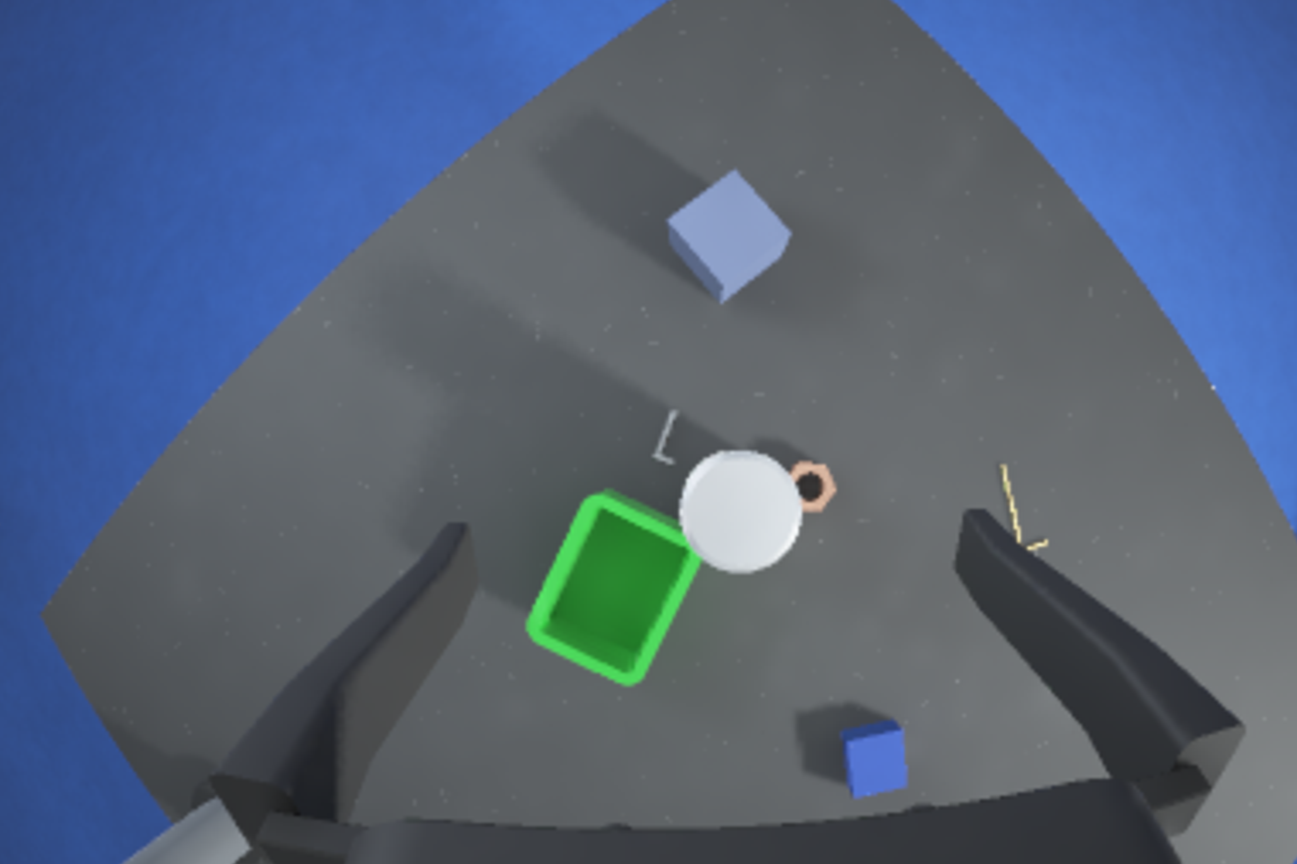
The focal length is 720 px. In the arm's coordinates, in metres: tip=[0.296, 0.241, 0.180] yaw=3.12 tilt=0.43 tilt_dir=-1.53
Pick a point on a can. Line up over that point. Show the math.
Can: at (738, 510)
Spot straight below the gripper: (705, 493)
Offset right in the image ~ 0.017 m
Offset up in the image ~ -0.011 m
Image right, in the arm's axes = (cos(yaw), sin(yaw)) = (cos(3.12), sin(3.12)) = (-1.000, 0.022)
Image up, in the arm's axes = (-sin(yaw), cos(yaw)) = (-0.022, -1.000)
Move = offset right * image right + offset up * image up = 0.017 * (-1.000, 0.022) + (-0.011) * (-0.022, -1.000) = (-0.017, 0.011) m
New position = tip + move = (0.296, 0.241) + (-0.017, 0.011) = (0.279, 0.252) m
Length of the move = sqrt((-0.017)**2 + 0.011**2) = 0.02025 m
Lined up before the move (within 0.02 m)? 0.02025 >= 0.02, so no
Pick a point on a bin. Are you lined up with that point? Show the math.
Bin: at (616, 585)
Spot straight below the gripper: (705, 493)
Offset right in the image ~ -0.063 m
Offset up in the image ~ -0.071 m
Image right, in the arm's axes = (cos(yaw), sin(yaw)) = (cos(3.12), sin(3.12)) = (-1.000, 0.022)
Image up, in the arm's axes = (-sin(yaw), cos(yaw)) = (-0.022, -1.000)
Move = offset right * image right + offset up * image up = -0.063 * (-1.000, 0.022) + (-0.071) * (-0.022, -1.000) = (0.065, 0.070) m
New position = tip + move = (0.296, 0.241) + (0.065, 0.070) = (0.361, 0.311) m
Length of the move = sqrt(0.065**2 + 0.070**2) = 0.096 m
Lined up (within 0.02 m)? 0.096 >= 0.02, so no
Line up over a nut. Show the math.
Nut: at (824, 483)
Spot straight below the gripper: (705, 493)
Offset right in the image ~ 0.083 m
Offset up in the image ~ -0.002 m
Image right, in the arm's axes = (cos(yaw), sin(yaw)) = (cos(3.12), sin(3.12)) = (-1.000, 0.022)
Image up, in the arm's axes = (-sin(yaw), cos(yaw)) = (-0.022, -1.000)
Move = offset right * image right + offset up * image up = 0.083 * (-1.000, 0.022) + (-0.002) * (-0.022, -1.000) = (-0.083, 0.004) m
New position = tip + move = (0.296, 0.241) + (-0.083, 0.004) = (0.213, 0.245) m
Length of the move = sqrt((-0.083)**2 + 0.004**2) = 0.083 m
Lined up before the move (within 0.02 m)? 0.083 >= 0.02, so no
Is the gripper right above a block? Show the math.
Block: at (728, 237)
Spot straight below the gripper: (705, 493)
Offset right in the image ~ 0.021 m
Offset up in the image ~ 0.158 m
Image right, in the arm's axes = (cos(yaw), sin(yaw)) = (cos(3.12), sin(3.12)) = (-1.000, 0.022)
Image up, in the arm's axes = (-sin(yaw), cos(yaw)) = (-0.022, -1.000)
Move = offset right * image right + offset up * image up = 0.021 * (-1.000, 0.022) + 0.158 * (-0.022, -1.000) = (-0.024, -0.158) m
New position = tip + move = (0.296, 0.241) + (-0.024, -0.158) = (0.272, 0.083) m
Length of the move = sqrt((-0.024)**2 + (-0.158)**2) = 0.160 m
Lined up (within 0.02 m)? 0.160 >= 0.02, so no
